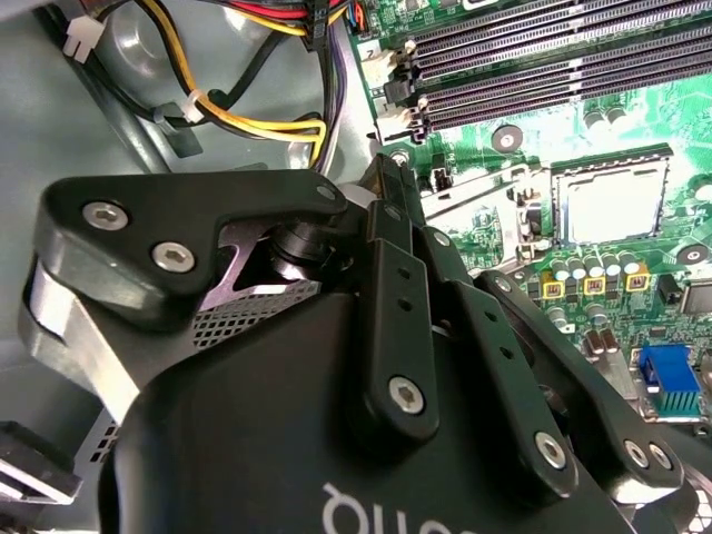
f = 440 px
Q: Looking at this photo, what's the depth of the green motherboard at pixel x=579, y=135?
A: About 0.17 meters
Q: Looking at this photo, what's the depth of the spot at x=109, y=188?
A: About 0.08 meters
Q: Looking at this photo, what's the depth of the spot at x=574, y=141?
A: About 0.17 meters
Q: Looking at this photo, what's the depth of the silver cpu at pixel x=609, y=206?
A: About 0.18 meters
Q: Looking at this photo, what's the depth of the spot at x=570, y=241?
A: About 0.19 meters
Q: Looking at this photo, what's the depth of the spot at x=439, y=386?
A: About 0.08 meters
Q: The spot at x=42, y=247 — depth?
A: About 0.07 meters
